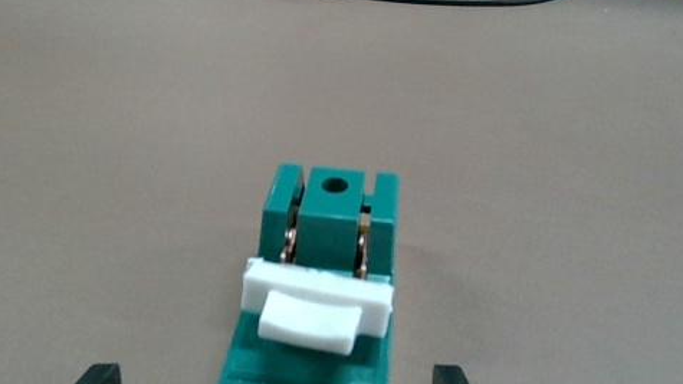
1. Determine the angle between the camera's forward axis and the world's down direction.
Approx. 54 deg
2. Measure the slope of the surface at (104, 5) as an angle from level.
Approx. 0 deg
